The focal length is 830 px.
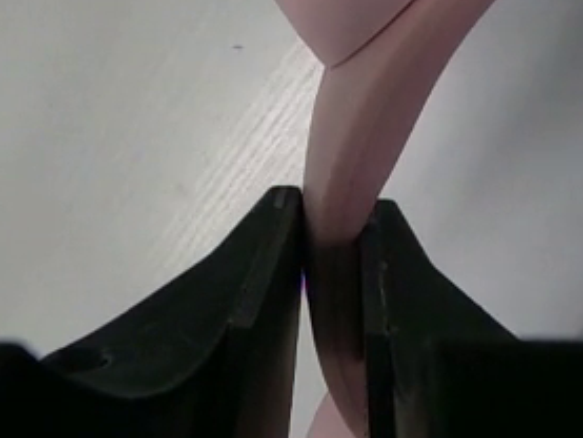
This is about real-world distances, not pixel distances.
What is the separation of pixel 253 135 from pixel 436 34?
268 mm

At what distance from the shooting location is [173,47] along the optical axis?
368 mm

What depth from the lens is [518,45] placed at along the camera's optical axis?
1.108 feet

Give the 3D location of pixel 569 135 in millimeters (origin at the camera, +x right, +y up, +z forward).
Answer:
(119, 35, 345)

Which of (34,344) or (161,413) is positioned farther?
(34,344)

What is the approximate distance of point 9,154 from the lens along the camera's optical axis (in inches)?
15.74

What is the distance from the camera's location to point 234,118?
373 millimetres

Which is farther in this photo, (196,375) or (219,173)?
(219,173)

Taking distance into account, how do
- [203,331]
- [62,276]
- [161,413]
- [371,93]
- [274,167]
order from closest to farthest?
[161,413], [203,331], [371,93], [274,167], [62,276]

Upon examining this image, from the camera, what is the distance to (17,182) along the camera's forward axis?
1.322 ft

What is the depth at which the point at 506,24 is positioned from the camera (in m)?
0.34

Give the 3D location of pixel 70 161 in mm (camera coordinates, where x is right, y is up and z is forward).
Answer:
(-102, 28, 395)

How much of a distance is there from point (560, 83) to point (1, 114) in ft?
0.84

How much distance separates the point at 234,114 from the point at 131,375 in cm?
30.3

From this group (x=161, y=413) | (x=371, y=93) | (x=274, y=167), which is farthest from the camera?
(x=274, y=167)

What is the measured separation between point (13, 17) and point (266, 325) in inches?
12.61

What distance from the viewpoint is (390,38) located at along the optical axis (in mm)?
113

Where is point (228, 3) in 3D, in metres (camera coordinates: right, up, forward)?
(-0.027, 0.094, 0.358)

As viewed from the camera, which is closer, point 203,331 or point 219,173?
point 203,331

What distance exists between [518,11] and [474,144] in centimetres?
6.0

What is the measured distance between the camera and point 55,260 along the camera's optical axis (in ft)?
1.35

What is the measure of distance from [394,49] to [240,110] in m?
0.26

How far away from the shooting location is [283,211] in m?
0.14
